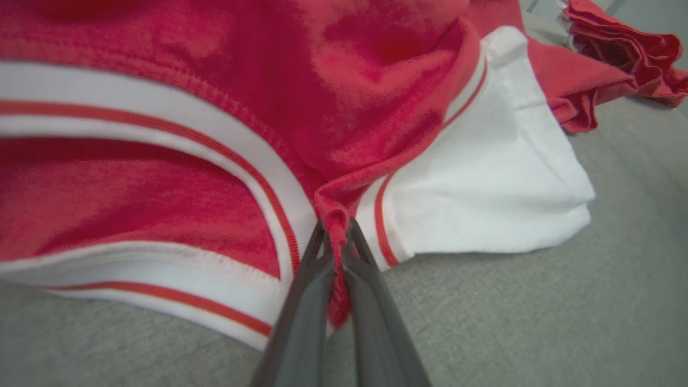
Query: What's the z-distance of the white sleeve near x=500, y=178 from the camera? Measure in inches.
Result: roughly 5.1 inches
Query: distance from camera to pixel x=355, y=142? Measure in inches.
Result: roughly 3.7 inches
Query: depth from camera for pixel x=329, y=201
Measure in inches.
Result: roughly 3.7 inches
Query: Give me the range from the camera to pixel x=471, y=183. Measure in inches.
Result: roughly 4.9 inches
